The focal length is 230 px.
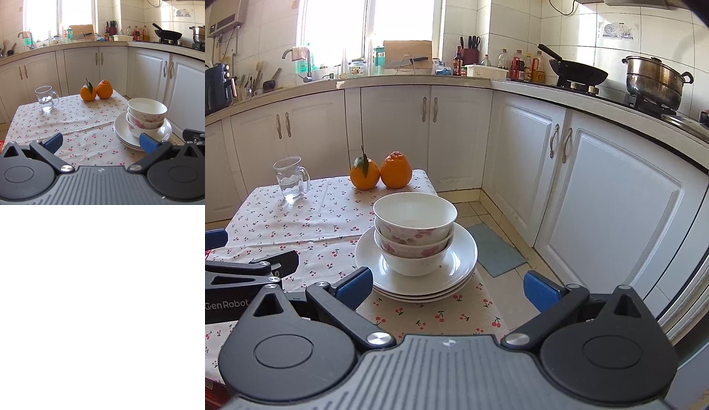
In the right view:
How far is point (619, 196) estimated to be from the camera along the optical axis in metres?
0.615

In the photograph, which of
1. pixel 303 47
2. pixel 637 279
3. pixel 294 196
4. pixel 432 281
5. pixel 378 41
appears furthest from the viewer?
pixel 378 41

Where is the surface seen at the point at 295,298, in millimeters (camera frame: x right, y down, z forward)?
(-58, 31, 72)

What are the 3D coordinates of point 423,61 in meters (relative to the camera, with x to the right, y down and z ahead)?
(-0.181, -1.116, 1.422)

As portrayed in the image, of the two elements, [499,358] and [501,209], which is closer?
[499,358]

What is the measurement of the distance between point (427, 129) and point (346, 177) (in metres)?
0.821

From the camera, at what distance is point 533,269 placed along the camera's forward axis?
1.120 meters

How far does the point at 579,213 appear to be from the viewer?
0.807 metres

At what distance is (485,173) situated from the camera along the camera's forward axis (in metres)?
1.532

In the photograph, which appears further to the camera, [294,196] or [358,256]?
[294,196]

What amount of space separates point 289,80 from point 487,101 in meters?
1.442

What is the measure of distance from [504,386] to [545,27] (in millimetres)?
2008

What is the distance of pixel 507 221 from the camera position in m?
1.326

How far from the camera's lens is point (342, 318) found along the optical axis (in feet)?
0.203

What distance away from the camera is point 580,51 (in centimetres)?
103.1

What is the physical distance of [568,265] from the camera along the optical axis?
2.910 ft

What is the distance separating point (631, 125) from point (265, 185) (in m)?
1.792

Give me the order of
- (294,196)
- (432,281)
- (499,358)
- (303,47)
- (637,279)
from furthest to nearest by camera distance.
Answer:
(303,47), (637,279), (294,196), (432,281), (499,358)

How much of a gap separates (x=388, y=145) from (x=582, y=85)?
3.576 ft

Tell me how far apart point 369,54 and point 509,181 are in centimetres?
131.8

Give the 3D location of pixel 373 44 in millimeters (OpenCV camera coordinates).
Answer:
(-543, -1262, 1313)

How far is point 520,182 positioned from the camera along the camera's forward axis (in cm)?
116.7
